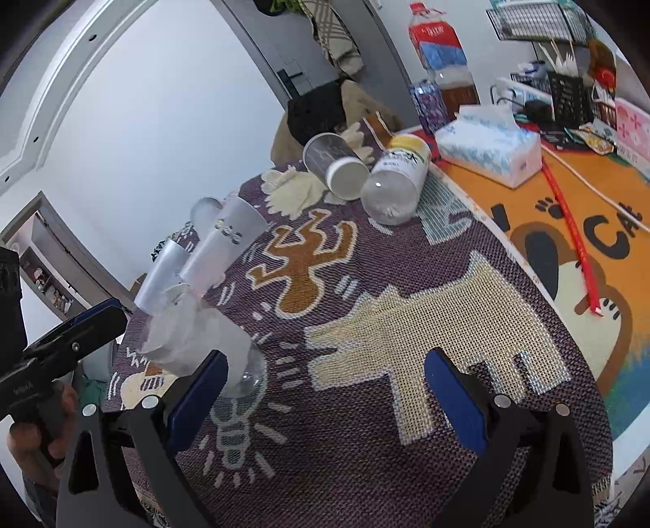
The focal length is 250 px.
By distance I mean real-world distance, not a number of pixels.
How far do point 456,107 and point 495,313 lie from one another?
0.432 metres

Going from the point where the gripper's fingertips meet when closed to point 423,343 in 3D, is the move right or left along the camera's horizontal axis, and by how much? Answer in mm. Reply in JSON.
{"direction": "right", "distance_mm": 72}

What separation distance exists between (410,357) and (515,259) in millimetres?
120

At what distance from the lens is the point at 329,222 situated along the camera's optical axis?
33.8 cm

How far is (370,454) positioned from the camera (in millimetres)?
132

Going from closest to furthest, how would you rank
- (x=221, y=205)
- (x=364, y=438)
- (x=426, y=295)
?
(x=364, y=438)
(x=426, y=295)
(x=221, y=205)

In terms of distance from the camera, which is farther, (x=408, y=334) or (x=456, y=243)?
(x=456, y=243)

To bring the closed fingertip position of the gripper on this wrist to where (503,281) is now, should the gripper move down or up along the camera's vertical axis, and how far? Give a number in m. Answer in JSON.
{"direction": "up", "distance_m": 0.034}

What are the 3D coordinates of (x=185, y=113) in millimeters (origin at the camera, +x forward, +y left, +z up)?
(1302, 1006, 1196)

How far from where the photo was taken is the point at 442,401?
8.8 centimetres

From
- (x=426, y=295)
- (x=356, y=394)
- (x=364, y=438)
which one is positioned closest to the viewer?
(x=364, y=438)

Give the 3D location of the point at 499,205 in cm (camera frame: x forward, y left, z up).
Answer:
(22.3, -19.7, 8.2)

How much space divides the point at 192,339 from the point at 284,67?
1771 millimetres

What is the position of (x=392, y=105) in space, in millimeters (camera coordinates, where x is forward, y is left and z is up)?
(1402, -474, 1220)

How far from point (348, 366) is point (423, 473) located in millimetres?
100

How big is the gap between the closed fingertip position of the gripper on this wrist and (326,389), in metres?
0.071

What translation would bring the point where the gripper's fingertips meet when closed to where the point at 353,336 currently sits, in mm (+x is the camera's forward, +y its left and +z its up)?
(71, -22, -11)

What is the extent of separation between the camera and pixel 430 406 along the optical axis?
136 mm

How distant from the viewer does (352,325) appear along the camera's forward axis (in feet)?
0.681

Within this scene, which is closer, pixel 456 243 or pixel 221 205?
pixel 456 243

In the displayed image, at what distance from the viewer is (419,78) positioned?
1.138 meters

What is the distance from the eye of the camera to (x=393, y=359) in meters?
0.172

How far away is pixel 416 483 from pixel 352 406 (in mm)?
75

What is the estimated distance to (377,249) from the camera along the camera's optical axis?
0.846 feet

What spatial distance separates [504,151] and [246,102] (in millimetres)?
1717

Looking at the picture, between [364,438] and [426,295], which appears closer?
[364,438]

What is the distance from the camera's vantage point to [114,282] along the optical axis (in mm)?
2114
